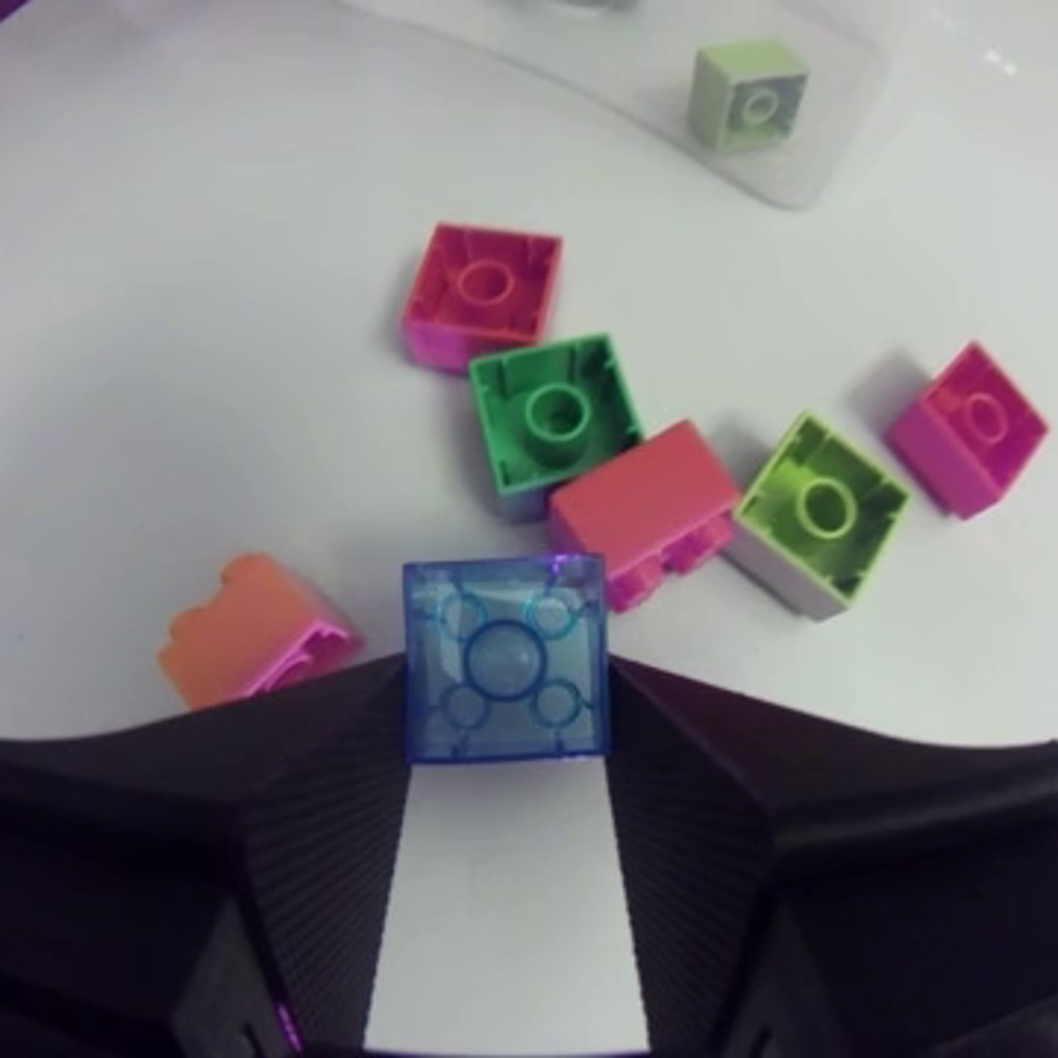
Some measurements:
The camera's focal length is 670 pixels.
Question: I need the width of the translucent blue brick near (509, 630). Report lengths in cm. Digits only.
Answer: 3.0

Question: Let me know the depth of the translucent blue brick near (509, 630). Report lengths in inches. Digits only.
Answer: 3.8

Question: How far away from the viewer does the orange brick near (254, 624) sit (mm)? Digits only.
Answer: 115

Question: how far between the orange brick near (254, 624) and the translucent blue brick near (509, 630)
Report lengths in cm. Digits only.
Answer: 5.1

